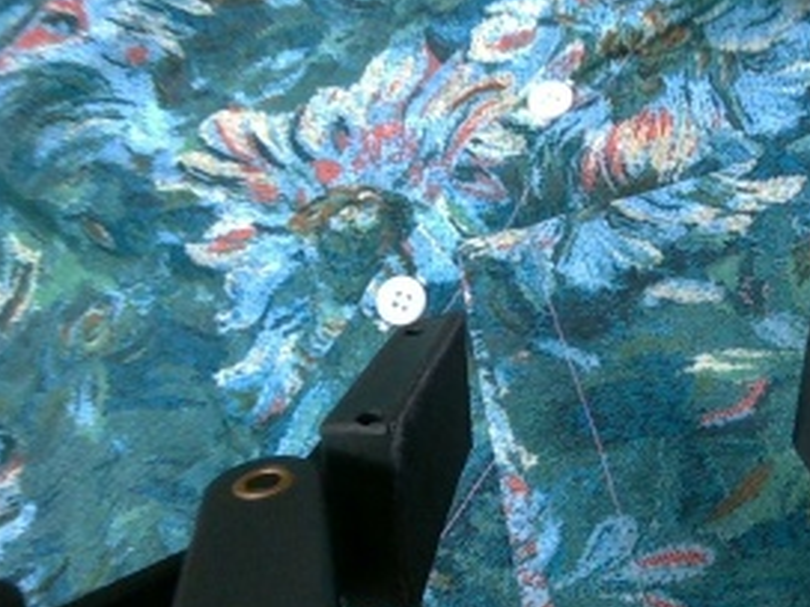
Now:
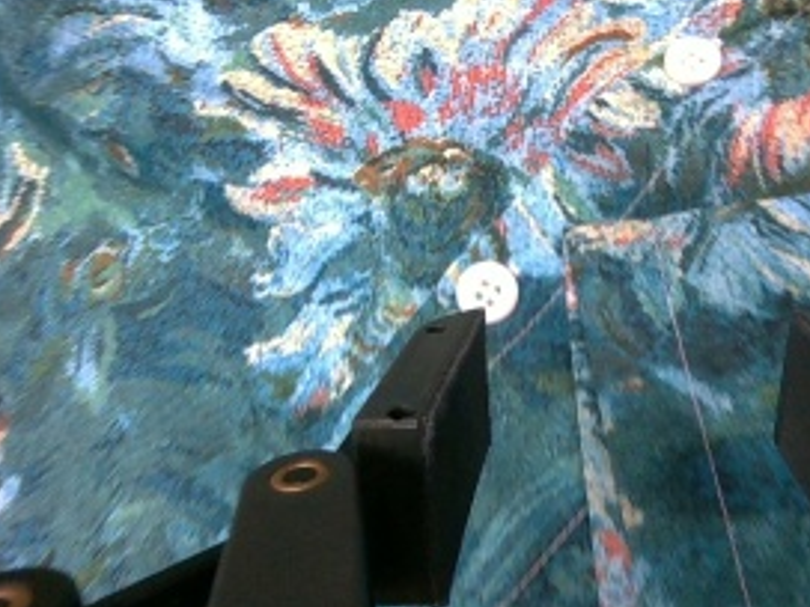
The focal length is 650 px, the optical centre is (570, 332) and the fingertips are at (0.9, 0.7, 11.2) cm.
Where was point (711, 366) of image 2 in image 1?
[580, 334]
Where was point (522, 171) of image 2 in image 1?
[423, 202]
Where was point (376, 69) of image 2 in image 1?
[301, 137]
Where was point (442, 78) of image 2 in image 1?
[353, 138]
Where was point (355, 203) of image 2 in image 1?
[290, 244]
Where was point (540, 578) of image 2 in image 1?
[462, 521]
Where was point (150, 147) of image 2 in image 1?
[122, 221]
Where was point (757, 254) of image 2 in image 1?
[609, 242]
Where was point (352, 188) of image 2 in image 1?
[287, 233]
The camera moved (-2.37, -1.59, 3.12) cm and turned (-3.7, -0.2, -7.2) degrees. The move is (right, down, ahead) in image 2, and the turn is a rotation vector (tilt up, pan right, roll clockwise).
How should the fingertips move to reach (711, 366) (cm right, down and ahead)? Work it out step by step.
Match in image 1: (580, 334)
Lens distortion: small
Corrected for the turn = (580, 334) rotated by (3.7, 0.2, 7.2) degrees = (585, 293)
Shift in x = 585 − 711 = -126 px
Pixels from centre = 585 − 570 = 15 px
Depth = (focal length × move right − pixels from centre × move ahead) ÷ shift = (650 × (-2.37) − 15 × 3.12) ÷ (-126) = (-1540.5 − 46.8) ÷ (-126) = -1587.3 ÷ (-126) = 12.6 cm
Right of the camera = (x − centre x) × depth ÷ focal length = (711 − 570) × 12.6 ÷ 650 = 2.7 cm
Down from the camera = (y − centre y) × depth ÷ focal length = (366 − 332) × 12.6 ÷ 650 = 0.7 cm
From the fingertips = (right, down, depth) − fingertips = (2.7, 0.7, 12.6) − (0.9, 0.7, 11.2) = (1.8, 0.0, 1.4) cm
Would the fingertips close on that exact spot? maybe
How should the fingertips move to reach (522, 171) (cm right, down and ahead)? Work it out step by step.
Match in image 1: (423, 202)
Lens distortion: small
Corrected for the turn = (423, 202) rotated by (3.7, 0.2, 7.2) degrees = (443, 140)
Shift in x = 443 − 522 = -79 px
Pixels from centre = 443 − 570 = -127 px
Depth = (focal length × move right − pixels from centre × move ahead) ÷ shift = (650 × (-2.37) − (-127) × 3.12) ÷ (-79) = (-1540.5 − (-396.24)) ÷ (-79) = -1144.26 ÷ (-79) = 14.5 cm
Right of the camera = (x − centre x) × depth ÷ focal length = (522 − 570) × 14.5 ÷ 650 = -1.1 cm
Down from the camera = (y − centre y) × depth ÷ focal length = (171 − 332) × 14.5 ÷ 650 = -3.6 cm
From the fingertips = (right, down, depth) − fingertips = (-1.1, -3.6, 14.5) − (0.9, 0.7, 11.2) = (-2.0, -4.3, 3.3) cm
Would the fingertips close on that exact spot? no
